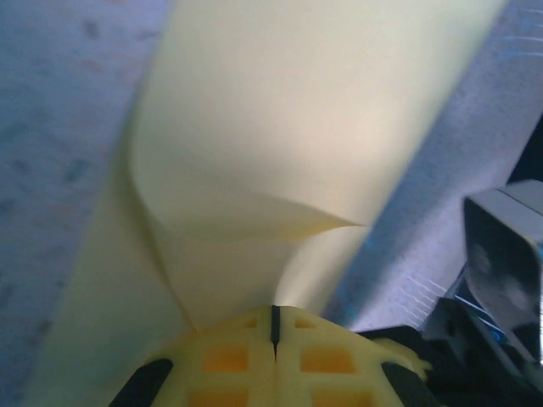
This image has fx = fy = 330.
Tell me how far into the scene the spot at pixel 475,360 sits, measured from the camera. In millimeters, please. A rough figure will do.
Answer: 119 mm
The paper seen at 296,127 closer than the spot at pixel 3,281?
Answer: nope
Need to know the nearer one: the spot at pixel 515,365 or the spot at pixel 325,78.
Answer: the spot at pixel 325,78
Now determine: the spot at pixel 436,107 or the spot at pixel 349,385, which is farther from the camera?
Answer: the spot at pixel 436,107
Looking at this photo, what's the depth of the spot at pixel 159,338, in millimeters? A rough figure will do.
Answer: 69 mm
